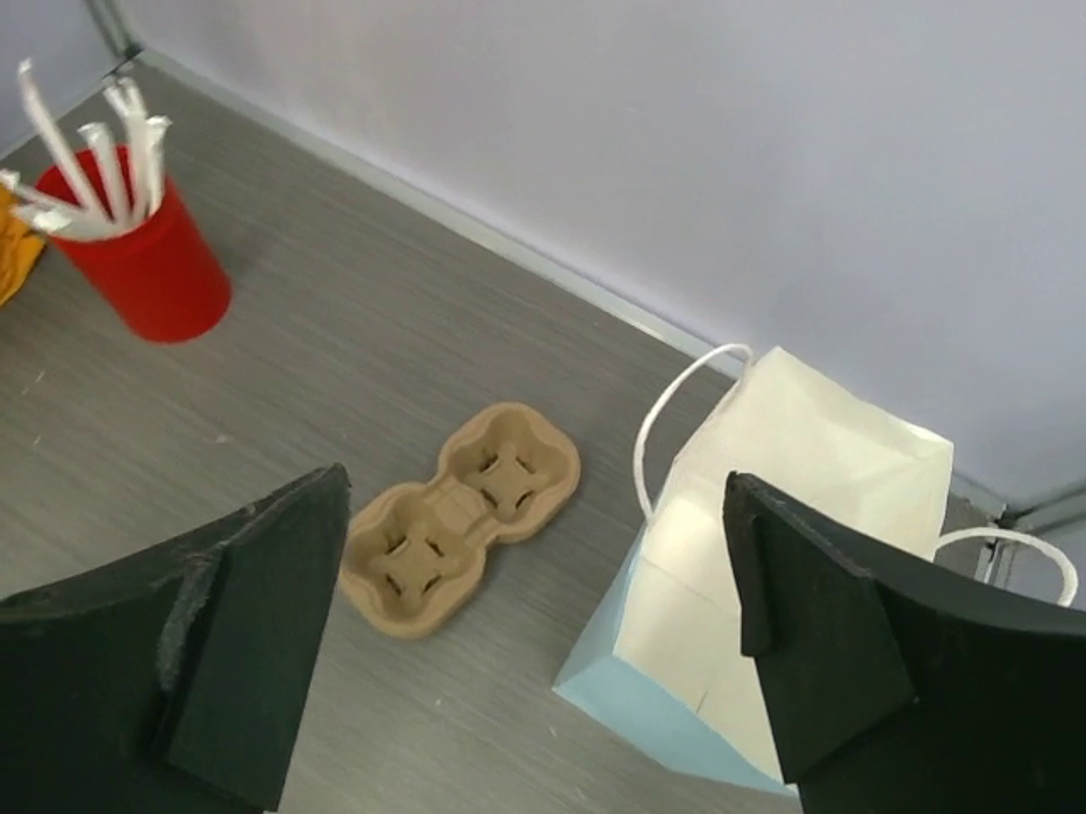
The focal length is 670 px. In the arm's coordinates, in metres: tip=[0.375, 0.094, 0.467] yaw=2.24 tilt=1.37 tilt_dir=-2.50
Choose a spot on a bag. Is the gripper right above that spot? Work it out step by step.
Bag: at (654, 669)
Spot straight below the gripper: (482, 686)
Offset right in the image ≈ 0.070 m
Offset up in the image ≈ -0.017 m (measured parallel to the ground, though from here the point appears above the landing spot)
Image right, in the arm's axes = (cos(yaw), sin(yaw)) = (cos(2.24), sin(2.24)) = (-0.620, 0.784)
Image up, in the arm's axes = (-sin(yaw), cos(yaw)) = (-0.784, -0.620)
Move = offset right * image right + offset up * image up = 0.070 * (-0.620, 0.784) + (-0.017) * (-0.784, -0.620) = (-0.030, 0.065) m
Goal = tip + move = (0.375, 0.094) + (-0.030, 0.065) = (0.345, 0.159) m
Length of the move = sqrt((-0.030)^2 + 0.065^2) = 0.072 m
Lined up (within 0.02 m)? 0.072 >= 0.02, so no
